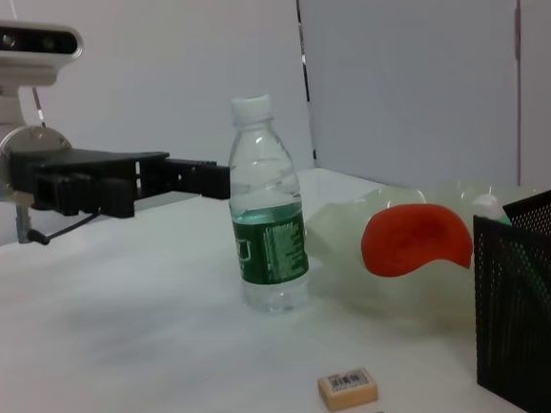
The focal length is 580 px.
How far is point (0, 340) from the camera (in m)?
0.517
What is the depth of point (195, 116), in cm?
88.2
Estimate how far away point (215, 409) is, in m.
0.376
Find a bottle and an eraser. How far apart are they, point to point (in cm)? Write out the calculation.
Bottle: pixel (270, 224), depth ≈ 45.8 cm
Eraser: pixel (348, 387), depth ≈ 35.6 cm
Gap in the image plane ≈ 11.1 cm
Depth gap = 45.8 - 35.6 = 10.2 cm
Straight-line distance = √(gap in the image plane² + depth gap²) = √(11.1² + 10.2²) = 15.1 cm
